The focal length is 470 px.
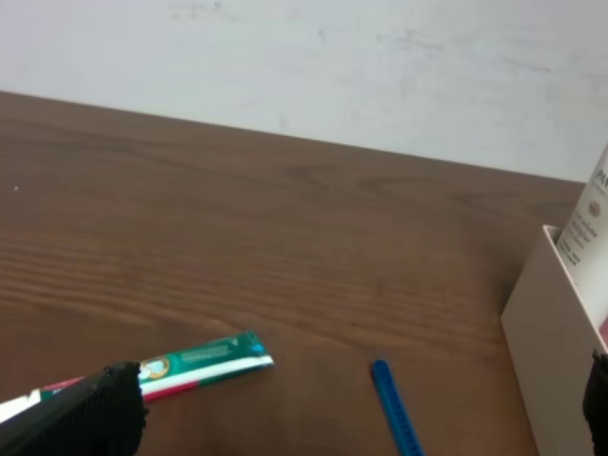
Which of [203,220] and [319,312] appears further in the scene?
[203,220]

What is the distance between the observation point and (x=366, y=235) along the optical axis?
43.9cm

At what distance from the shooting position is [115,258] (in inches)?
14.72

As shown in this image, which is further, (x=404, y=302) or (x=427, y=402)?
(x=404, y=302)

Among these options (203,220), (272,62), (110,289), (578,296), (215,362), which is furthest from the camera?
(272,62)

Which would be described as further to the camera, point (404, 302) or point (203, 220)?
point (203, 220)

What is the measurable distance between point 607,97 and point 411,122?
0.812 feet

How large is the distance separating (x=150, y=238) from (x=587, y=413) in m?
0.36

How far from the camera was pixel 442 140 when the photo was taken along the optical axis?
590mm

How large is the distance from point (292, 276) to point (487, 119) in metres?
0.36

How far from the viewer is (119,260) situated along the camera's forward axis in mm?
371

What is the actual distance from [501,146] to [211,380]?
48.1cm

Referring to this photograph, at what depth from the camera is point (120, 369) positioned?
0.10 metres

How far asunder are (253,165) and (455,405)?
33.8 centimetres

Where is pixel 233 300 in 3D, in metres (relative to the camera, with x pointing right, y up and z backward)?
(-0.050, -0.053, -0.347)

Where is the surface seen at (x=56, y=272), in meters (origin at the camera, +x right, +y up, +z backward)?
(-0.176, -0.032, -0.354)

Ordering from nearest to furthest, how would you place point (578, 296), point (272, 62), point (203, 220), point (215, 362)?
point (578, 296)
point (215, 362)
point (203, 220)
point (272, 62)

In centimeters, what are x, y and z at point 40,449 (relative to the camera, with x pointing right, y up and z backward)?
(-3.9, -3.3, -7.4)

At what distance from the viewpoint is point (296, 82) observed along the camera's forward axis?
0.57 metres

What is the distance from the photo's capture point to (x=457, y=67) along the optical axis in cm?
53.7

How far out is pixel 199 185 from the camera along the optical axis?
47.9cm

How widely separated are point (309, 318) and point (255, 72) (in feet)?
1.13

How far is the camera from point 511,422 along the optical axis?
28.1 centimetres
